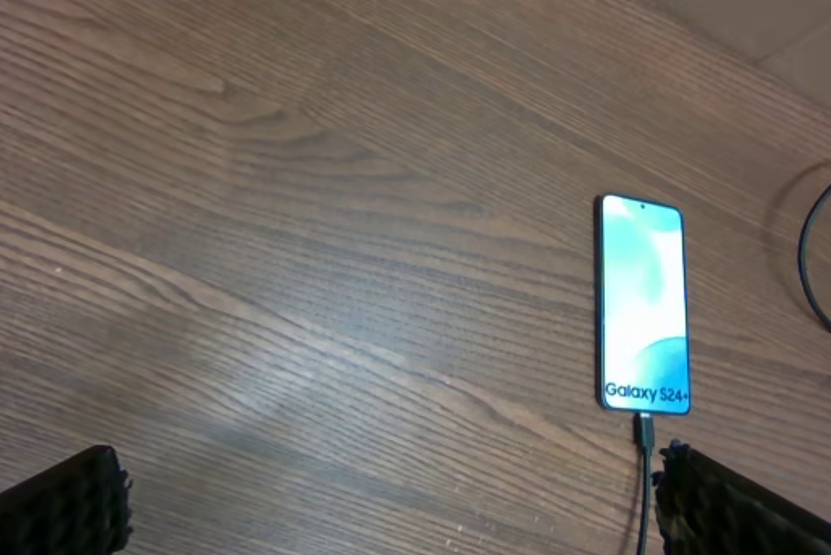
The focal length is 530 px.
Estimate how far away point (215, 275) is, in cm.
30.3
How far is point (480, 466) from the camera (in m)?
0.33
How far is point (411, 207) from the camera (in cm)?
34.8
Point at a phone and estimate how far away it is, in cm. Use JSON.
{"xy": [644, 385], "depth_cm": 36.6}
